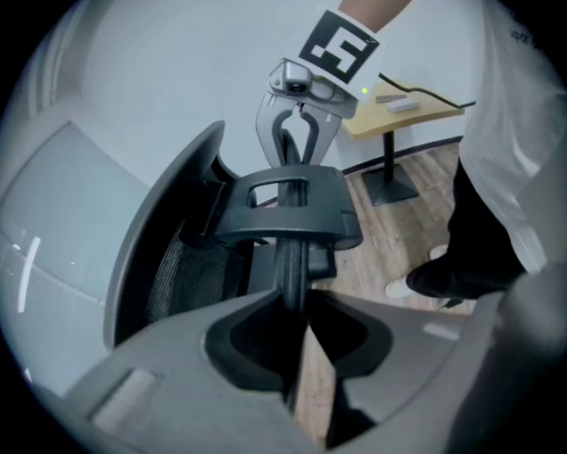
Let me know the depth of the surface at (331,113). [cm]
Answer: 12.4 cm.
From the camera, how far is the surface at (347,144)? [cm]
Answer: 92.3 cm.
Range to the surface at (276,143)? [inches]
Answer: 6.1 in.
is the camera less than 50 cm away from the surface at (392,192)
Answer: No.
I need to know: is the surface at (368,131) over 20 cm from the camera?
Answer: Yes.
